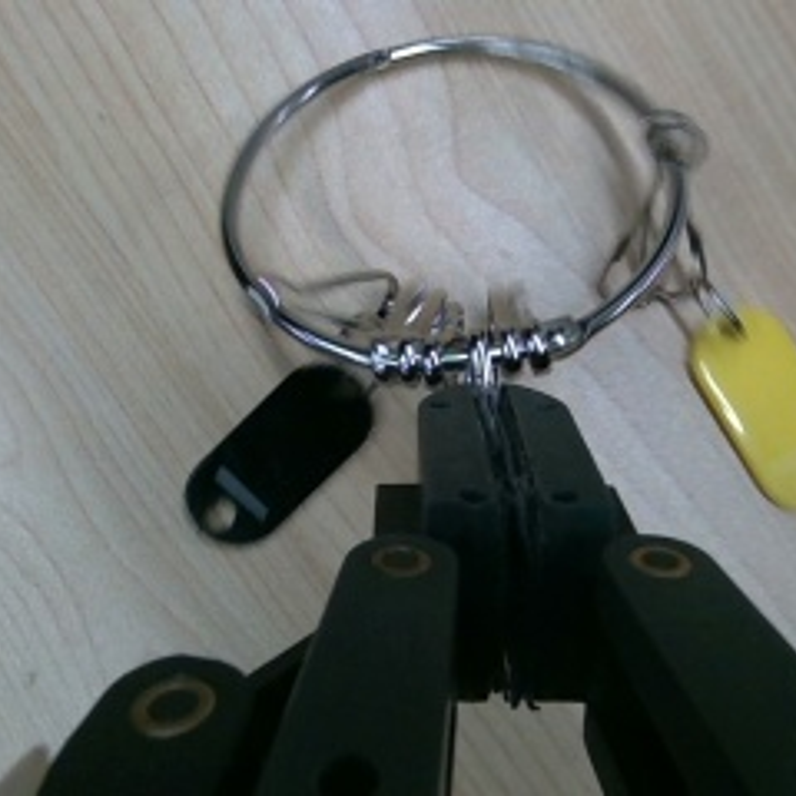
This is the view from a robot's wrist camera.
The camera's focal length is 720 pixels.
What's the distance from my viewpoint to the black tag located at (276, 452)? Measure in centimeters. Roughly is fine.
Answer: 16
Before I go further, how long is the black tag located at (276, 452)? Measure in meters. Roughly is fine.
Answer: 0.05
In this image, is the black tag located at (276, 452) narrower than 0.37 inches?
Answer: No.
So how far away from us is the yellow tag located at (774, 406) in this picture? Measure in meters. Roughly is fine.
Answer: 0.16
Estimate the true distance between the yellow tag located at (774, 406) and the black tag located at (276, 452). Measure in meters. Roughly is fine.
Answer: 0.11
